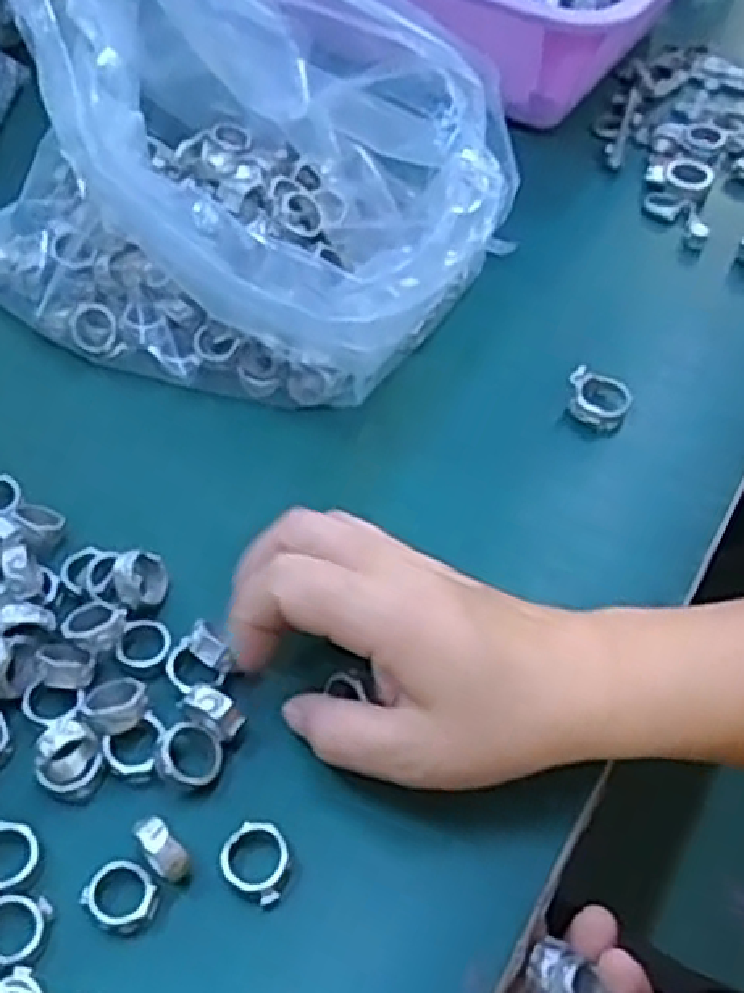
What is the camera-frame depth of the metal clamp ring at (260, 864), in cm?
33.0
